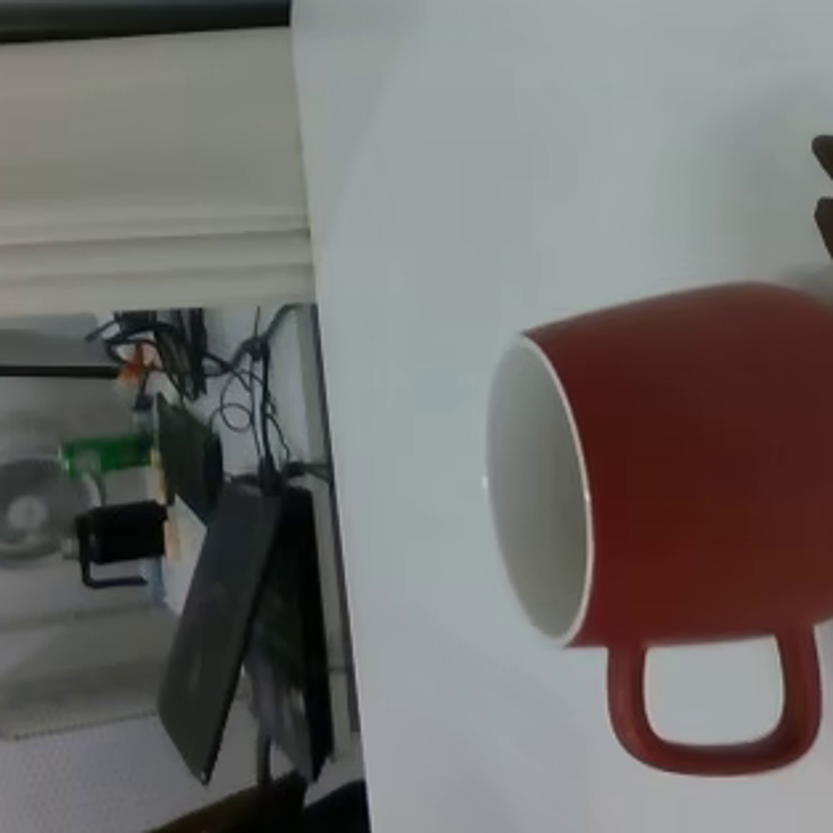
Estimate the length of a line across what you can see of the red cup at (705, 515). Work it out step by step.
Actual size ≈ 12.5 cm
Edges: (662, 299), (757, 770)
Size in the image = √((757 − 662)² + (770 − 299)²) = 480 px
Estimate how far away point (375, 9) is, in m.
0.835
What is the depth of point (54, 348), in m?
2.020
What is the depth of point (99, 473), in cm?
271.0
